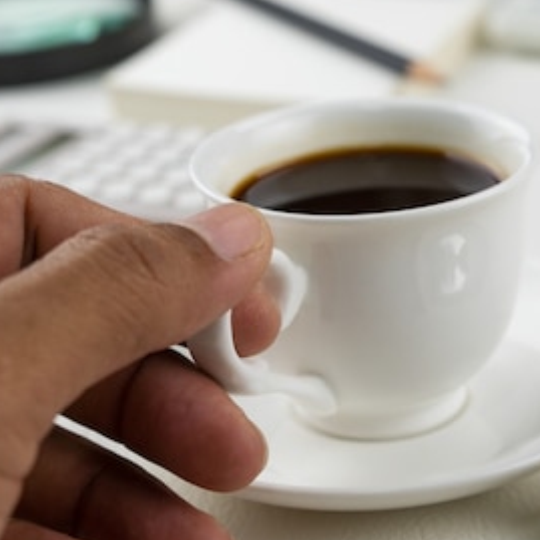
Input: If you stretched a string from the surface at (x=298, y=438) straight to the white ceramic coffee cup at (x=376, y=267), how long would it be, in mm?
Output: 49 mm
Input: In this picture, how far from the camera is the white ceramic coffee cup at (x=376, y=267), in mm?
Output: 482 mm
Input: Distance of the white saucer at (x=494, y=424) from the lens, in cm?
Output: 51.4 cm
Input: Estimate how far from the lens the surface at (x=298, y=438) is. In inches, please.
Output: 19.9 in
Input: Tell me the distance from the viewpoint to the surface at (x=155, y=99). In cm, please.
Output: 68.0 cm
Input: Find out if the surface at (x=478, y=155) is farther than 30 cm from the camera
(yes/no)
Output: yes
